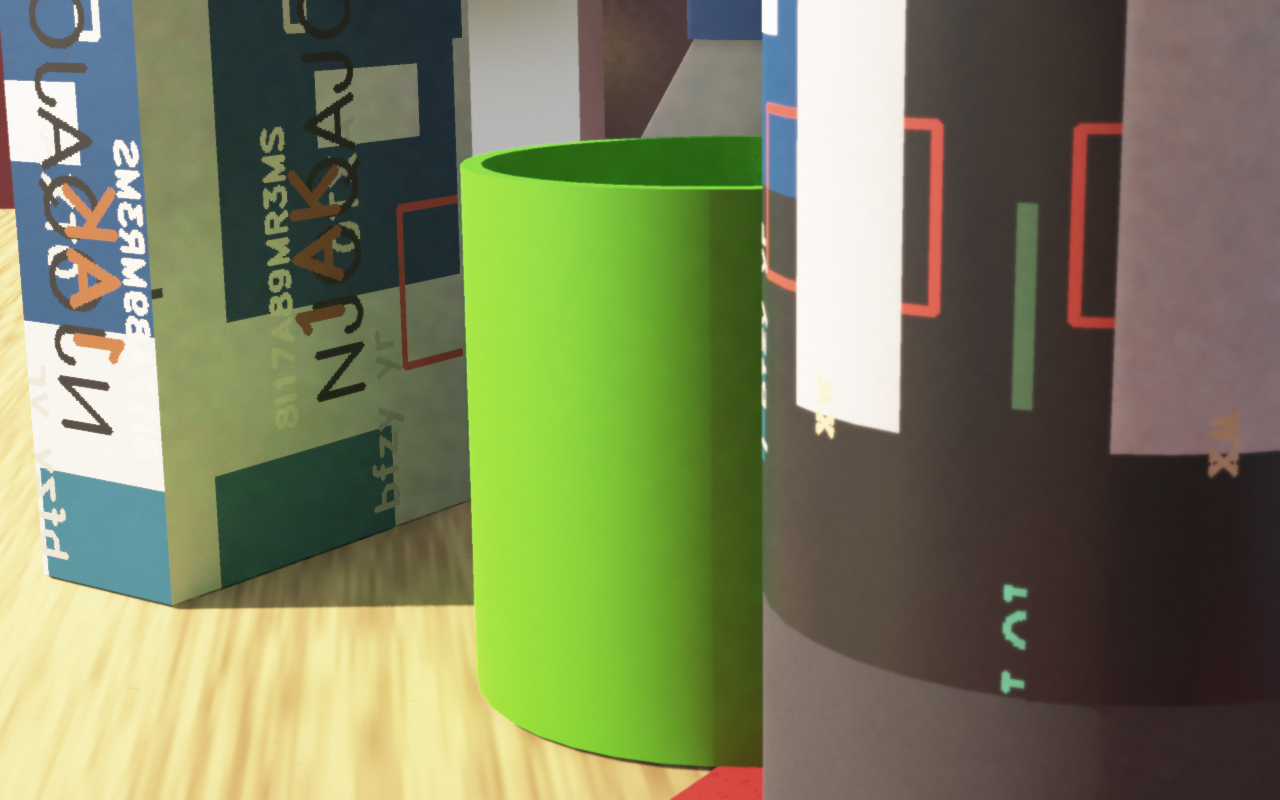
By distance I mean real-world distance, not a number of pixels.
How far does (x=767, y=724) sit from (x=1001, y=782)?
1.51 inches

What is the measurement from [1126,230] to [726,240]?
89 millimetres

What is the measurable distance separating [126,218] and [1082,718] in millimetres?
209

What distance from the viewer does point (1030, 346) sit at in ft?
0.629

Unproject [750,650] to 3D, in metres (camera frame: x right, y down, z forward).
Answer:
(0.015, 0.035, 0.281)

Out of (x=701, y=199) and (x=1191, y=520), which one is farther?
(x=701, y=199)

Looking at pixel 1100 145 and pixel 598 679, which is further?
pixel 598 679

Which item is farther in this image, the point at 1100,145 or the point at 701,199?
the point at 701,199

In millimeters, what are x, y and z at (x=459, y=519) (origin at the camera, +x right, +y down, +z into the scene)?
(-37, 25, 415)

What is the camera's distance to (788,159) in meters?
0.211

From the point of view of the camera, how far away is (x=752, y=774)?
0.926 feet

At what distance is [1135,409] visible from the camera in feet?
0.625

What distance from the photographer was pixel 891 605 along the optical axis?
206 millimetres

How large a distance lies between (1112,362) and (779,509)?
0.152 feet

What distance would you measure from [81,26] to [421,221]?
8.4 centimetres

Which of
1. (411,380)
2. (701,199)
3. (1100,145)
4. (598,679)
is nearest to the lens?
(1100,145)

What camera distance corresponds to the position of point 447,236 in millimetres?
412

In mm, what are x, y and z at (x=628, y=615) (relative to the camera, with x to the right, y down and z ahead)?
(-2, 30, 283)

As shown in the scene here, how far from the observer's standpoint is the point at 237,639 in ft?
1.127

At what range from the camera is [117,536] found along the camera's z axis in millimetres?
365

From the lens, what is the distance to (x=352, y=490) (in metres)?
0.396

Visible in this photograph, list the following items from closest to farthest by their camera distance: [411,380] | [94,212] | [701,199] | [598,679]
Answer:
[701,199] < [598,679] < [94,212] < [411,380]

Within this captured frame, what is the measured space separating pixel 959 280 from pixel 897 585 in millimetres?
33
